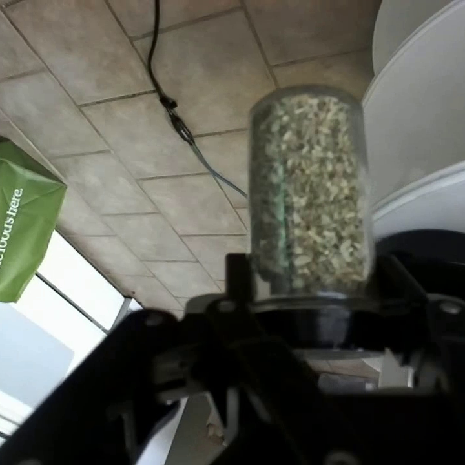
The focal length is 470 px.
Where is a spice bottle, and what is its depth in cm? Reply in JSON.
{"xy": [312, 194], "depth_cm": 14.0}
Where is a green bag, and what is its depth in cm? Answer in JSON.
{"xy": [6, 226], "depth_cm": 159.5}
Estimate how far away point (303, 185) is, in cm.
14.2
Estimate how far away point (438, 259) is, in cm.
39.0
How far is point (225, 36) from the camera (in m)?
1.065
